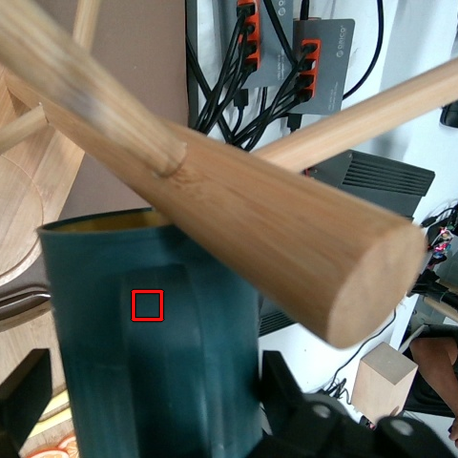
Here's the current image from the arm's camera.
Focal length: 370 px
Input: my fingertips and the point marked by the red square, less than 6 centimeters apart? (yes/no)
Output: no
